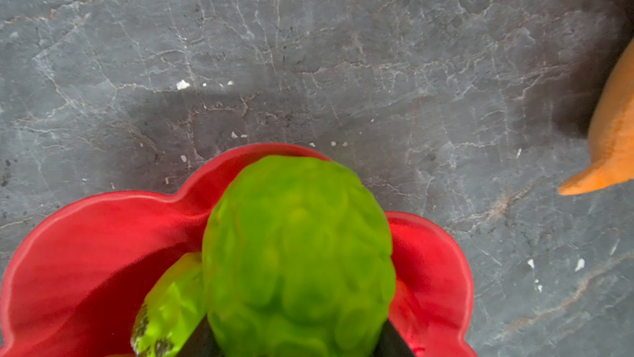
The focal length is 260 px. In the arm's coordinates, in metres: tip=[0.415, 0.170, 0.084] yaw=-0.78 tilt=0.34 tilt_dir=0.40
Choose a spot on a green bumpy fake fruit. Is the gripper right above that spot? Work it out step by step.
Green bumpy fake fruit: at (172, 312)
Where the gripper would land: (281, 226)
Gap right in the image ≈ -0.050 m
Gap up in the image ≈ -0.010 m
Image right, in the arm's axes = (cos(yaw), sin(yaw)) = (cos(-0.78), sin(-0.78)) = (0.711, -0.703)
Image up, in the arm's axes = (-sin(yaw), cos(yaw)) = (0.703, 0.711)
Move = gap right × image right + gap up × image up = -0.050 × (0.711, -0.703) + (-0.010) × (0.703, 0.711) = (-0.043, 0.028) m
Goal = tip + move = (0.415, 0.170) + (-0.043, 0.028) = (0.372, 0.198) m
Length of the move = √((-0.043)² + 0.028²) = 0.051 m
Lined up (within 0.02 m)? 0.051 ≥ 0.02, so no
